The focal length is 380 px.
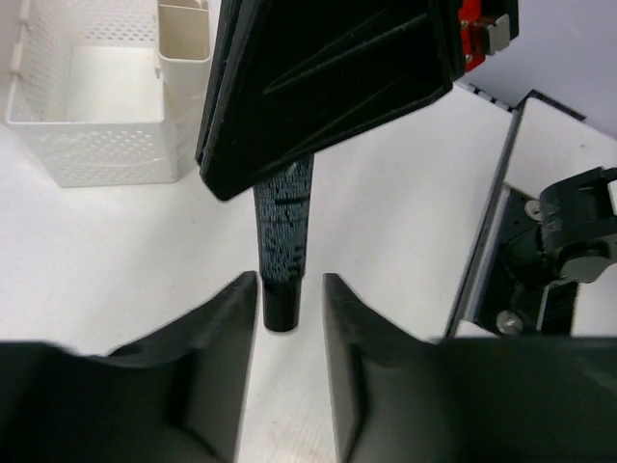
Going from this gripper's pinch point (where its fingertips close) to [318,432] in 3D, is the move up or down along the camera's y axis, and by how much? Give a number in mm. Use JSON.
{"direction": "down", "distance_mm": 160}

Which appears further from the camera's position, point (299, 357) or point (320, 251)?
point (320, 251)

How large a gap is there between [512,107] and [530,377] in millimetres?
673

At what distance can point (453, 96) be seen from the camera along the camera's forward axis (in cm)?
54.8

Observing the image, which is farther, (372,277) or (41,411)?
(372,277)

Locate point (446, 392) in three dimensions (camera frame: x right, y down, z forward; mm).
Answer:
(13, 14, 34)

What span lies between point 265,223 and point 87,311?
28.6cm

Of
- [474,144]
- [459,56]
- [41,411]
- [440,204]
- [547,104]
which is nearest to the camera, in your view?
[41,411]

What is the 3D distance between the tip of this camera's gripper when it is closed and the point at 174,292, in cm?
24.8

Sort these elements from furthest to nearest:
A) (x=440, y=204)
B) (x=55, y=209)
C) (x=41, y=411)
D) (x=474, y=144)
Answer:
(x=474, y=144) → (x=440, y=204) → (x=55, y=209) → (x=41, y=411)

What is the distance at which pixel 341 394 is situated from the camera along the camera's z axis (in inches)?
3.53

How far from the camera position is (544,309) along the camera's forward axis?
17.01 inches

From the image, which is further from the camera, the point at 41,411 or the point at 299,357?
the point at 299,357

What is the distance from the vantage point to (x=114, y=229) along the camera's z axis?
1.234 ft

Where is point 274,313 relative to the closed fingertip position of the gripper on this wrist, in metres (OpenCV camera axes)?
(-0.007, 0.013, 0.000)

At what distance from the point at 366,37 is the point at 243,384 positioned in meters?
0.112

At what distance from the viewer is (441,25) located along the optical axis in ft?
0.331

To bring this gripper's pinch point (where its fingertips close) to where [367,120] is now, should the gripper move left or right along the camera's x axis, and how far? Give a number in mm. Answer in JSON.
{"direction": "right", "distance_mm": 25}

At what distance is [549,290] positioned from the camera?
0.446 meters

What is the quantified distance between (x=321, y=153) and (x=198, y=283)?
21.3 cm

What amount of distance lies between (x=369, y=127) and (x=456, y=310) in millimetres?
348

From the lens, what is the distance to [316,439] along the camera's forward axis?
1.104 ft

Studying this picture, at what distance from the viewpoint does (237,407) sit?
11.3cm

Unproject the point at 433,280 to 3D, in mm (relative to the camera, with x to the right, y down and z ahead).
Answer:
(144, 48, 422)

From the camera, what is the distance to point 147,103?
439 millimetres

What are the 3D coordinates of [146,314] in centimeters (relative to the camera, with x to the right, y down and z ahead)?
(-14.8, 7.2, 35.0)

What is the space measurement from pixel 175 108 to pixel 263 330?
0.222m
